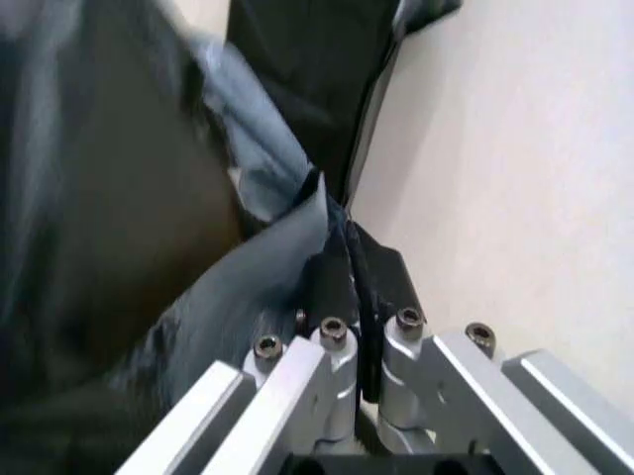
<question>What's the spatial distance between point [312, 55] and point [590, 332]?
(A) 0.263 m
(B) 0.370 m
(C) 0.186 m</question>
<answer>(B) 0.370 m</answer>
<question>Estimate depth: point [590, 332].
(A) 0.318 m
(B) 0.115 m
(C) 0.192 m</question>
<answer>(A) 0.318 m</answer>
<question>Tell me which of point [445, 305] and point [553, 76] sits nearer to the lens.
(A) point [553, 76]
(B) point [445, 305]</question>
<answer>(A) point [553, 76]</answer>
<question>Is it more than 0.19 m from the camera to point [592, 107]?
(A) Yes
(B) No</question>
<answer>(A) Yes</answer>
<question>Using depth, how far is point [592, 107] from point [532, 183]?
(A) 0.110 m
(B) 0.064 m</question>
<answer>(B) 0.064 m</answer>
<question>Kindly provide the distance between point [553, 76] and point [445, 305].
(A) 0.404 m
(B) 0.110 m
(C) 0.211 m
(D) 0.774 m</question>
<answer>(C) 0.211 m</answer>
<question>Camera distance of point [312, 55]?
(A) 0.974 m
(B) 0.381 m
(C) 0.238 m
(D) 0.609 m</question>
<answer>(B) 0.381 m</answer>
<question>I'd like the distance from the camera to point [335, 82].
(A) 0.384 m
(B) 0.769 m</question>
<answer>(A) 0.384 m</answer>
